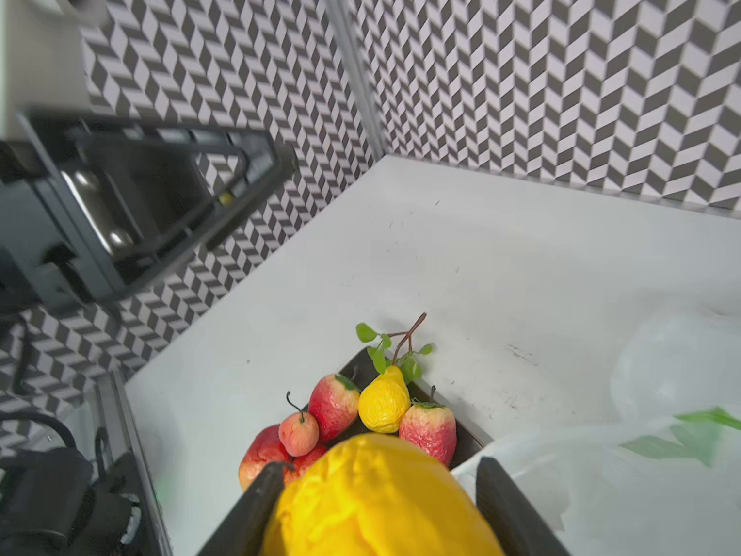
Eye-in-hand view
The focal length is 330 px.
The camera sees the yellow fruit seen at x=382, y=402 at a depth of 33.0 cm.
Measured across, the yellow fruit seen at x=382, y=402 comes to 5.6 cm.
